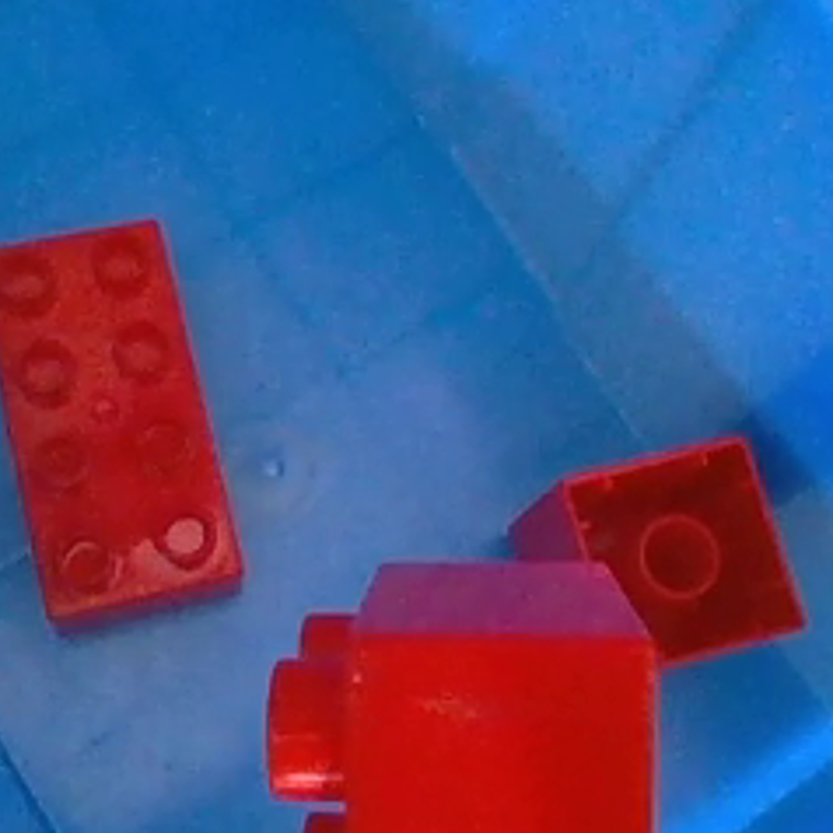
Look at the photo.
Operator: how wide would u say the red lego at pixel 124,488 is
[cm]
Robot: Around 3 centimeters across.
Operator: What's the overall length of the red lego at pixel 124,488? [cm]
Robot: My estimate is 6 centimeters.
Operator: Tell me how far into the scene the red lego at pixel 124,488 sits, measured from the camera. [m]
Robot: 0.23 meters or so.
